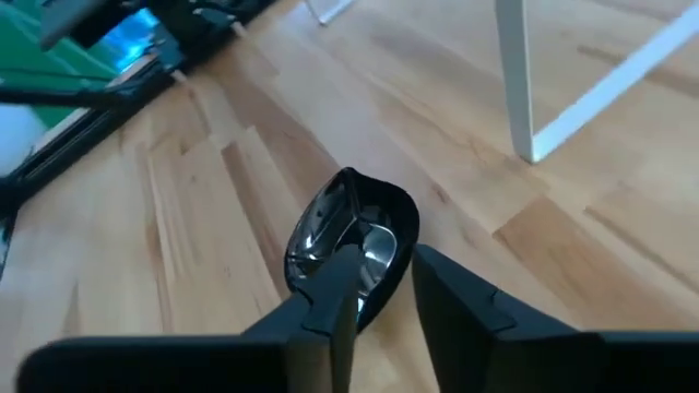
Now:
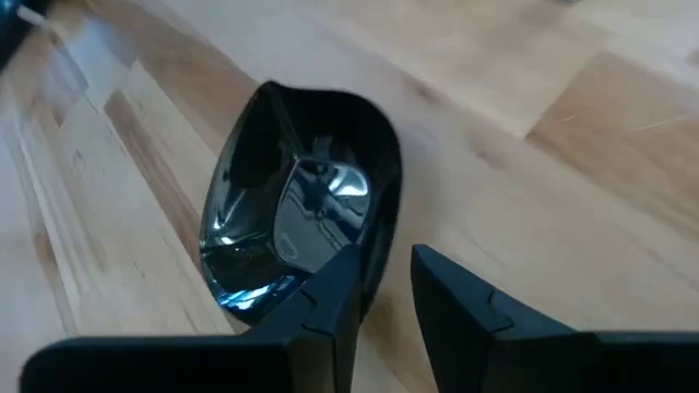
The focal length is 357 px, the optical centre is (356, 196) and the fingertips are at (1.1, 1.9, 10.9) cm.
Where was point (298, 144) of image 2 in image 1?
[357, 209]
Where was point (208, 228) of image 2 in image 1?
[299, 245]
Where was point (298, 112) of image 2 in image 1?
[362, 190]
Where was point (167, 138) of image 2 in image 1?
[264, 183]
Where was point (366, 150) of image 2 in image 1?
[399, 221]
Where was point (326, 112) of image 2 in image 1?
[381, 195]
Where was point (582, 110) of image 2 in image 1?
[528, 225]
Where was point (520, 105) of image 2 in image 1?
[494, 214]
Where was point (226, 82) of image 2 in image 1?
[316, 158]
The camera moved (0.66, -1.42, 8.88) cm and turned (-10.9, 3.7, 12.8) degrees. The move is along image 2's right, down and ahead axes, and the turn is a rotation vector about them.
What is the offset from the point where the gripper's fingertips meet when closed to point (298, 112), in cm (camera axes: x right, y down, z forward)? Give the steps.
Same point in image 1: (362, 190)
Lens distortion: small
With the camera's turn undone = (362, 190) rotated by (10.9, -3.7, -12.8) degrees = (330, 123)
Shift in x = 330 - 298 = 32 px
Pixels from centre = 330 - 356 = -26 px
Depth = (focal length * move right - pixels from centre * move ahead) / shift = (357 * 0.66 - (-26) * 8.88) / 32 = (235.62 - (-230.88)) / 32 = 466.5 / 32 = 14.6 cm
Right of the camera = (x - centre x) * depth / focal length = (298 - 356) * 14.6 / 357 = -2.4 cm
Down from the camera = (y - centre y) * depth / focal length = (112 - 196) * 14.6 / 357 = -3.4 cm
From the fingertips = (right, down, depth) - fingertips = (-2.4, -3.4, 14.6) - (1.1, 1.9, 10.9) = (-3.5, -5.3, 3.7) cm
Is that point where the fingertips would close? no
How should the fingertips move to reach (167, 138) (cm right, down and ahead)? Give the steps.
Same point in image 1: (264, 183)
Lens distortion: small
With the camera's turn undone = (264, 183) rotated by (10.9, -3.7, -12.8) degrees = (229, 138)
Shift in x = 229 - 167 = 62 px
Pixels from centre = 229 - 356 = -127 px
Depth = (focal length * move right - pixels from centre * move ahead) / shift = (357 * 0.66 - (-127) * 8.88) / 62 = (235.62 - (-1127.76)) / 62 = 1363.38 / 62 = 22.0 cm
Right of the camera = (x - centre x) * depth / focal length = (167 - 356) * 22.0 / 357 = -11.6 cm
Down from the camera = (y - centre y) * depth / focal length = (138 - 196) * 22.0 / 357 = -3.6 cm
From the fingertips = (right, down, depth) - fingertips = (-11.6, -3.6, 22.0) - (1.1, 1.9, 10.9) = (-12.7, -5.5, 11.1) cm
Is that point where the fingertips would close? no
